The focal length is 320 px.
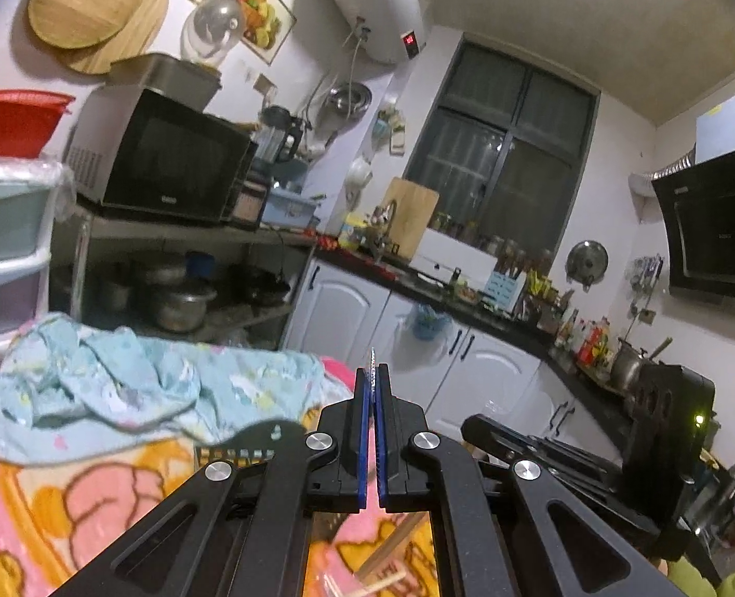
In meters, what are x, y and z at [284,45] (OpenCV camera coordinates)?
(-0.375, -1.160, 1.091)

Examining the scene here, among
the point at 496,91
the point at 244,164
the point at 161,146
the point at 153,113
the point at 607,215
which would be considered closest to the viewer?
the point at 153,113

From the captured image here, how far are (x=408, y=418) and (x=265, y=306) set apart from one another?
54.45 inches

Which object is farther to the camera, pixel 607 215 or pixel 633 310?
pixel 607 215

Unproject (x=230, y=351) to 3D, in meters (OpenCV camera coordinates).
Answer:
(-0.307, 0.118, 0.668)

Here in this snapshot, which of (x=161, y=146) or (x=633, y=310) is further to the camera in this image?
(x=633, y=310)

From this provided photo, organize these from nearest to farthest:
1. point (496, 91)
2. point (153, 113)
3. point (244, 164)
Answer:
point (153, 113)
point (244, 164)
point (496, 91)

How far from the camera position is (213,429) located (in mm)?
412

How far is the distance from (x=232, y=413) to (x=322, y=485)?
1.498 feet

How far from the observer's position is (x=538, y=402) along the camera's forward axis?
122.6cm

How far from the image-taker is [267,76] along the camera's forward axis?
1.130 meters

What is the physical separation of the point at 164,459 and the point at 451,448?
430 millimetres

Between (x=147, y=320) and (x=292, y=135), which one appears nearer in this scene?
(x=147, y=320)

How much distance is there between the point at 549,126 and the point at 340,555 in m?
2.542

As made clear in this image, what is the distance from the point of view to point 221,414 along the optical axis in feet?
1.423

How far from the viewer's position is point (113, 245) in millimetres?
808

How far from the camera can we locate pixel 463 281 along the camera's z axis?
192.8 cm

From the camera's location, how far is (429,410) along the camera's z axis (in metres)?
1.543

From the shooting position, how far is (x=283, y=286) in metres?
1.507

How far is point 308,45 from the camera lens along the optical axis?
121.9cm

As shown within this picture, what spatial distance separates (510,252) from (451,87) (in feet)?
4.267

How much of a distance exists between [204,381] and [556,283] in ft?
6.567

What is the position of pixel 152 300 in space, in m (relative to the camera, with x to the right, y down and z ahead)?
(-0.647, 0.004, 0.813)
